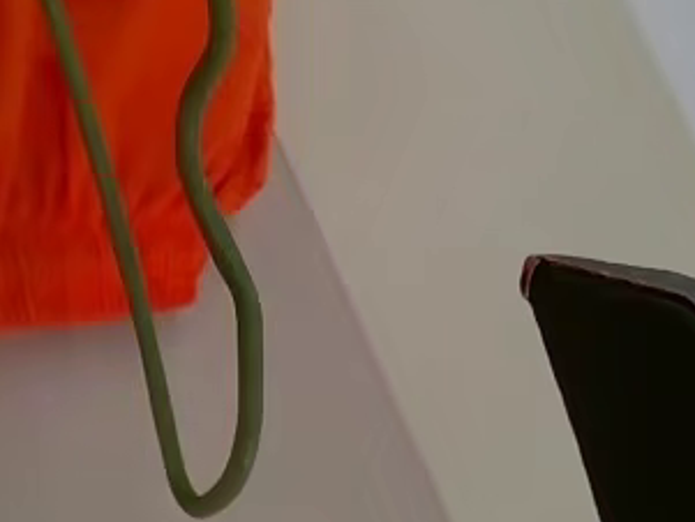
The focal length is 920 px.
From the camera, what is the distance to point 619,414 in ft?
0.29

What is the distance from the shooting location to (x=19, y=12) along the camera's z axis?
0.24m

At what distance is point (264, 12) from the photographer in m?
0.31

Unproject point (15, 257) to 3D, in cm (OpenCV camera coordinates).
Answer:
(-8.7, -0.1, 23.0)

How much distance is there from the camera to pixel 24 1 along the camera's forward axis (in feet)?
0.79

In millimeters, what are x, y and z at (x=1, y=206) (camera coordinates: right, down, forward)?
(-90, -14, 228)

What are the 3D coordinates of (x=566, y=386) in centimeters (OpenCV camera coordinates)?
(2.2, 1.3, 10.2)

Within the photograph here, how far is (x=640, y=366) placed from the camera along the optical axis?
86mm

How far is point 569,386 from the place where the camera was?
0.330ft

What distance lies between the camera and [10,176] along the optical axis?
0.753 feet

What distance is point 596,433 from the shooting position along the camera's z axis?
9.5cm

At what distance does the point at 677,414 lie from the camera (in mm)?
81

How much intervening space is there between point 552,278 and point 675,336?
2.4 centimetres
